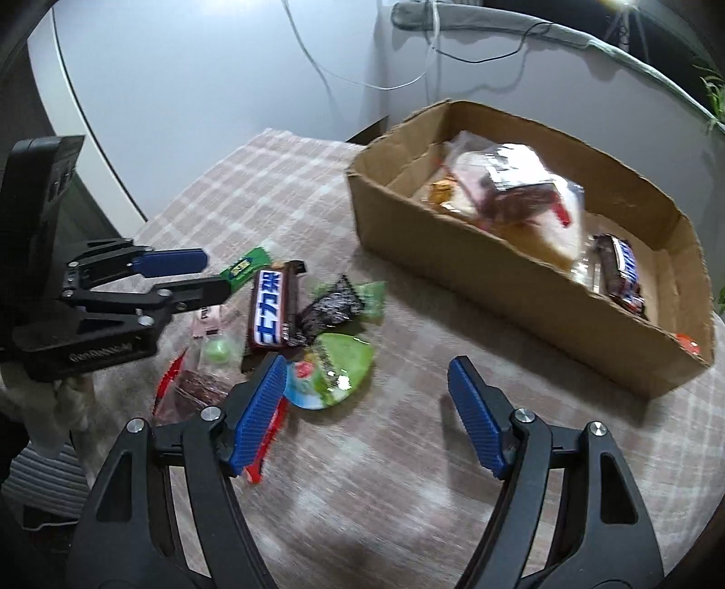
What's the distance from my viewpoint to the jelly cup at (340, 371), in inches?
5.2 in
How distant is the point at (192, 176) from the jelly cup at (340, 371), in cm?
36.3 cm
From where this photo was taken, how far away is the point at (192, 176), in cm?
32.4 cm
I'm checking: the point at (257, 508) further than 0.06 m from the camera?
yes
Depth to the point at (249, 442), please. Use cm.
7.1 cm
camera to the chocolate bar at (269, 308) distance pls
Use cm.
15.5 cm
